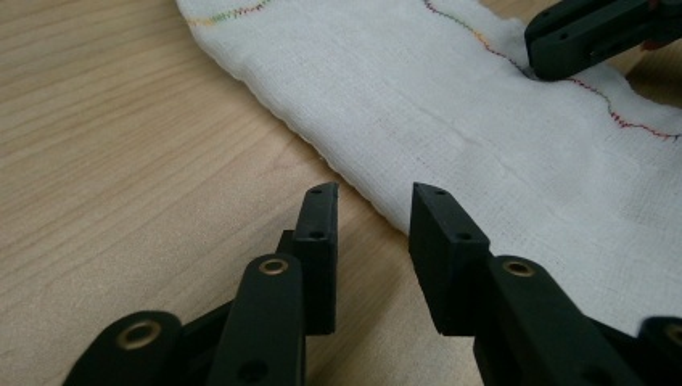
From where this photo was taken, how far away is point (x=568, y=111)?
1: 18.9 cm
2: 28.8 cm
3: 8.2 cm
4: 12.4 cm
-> 1
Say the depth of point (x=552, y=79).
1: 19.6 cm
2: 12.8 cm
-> 1
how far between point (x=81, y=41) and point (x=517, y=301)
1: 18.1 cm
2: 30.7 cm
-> 1
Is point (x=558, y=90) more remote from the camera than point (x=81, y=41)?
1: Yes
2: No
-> 1
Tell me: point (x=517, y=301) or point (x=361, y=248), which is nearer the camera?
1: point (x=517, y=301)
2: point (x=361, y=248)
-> 1
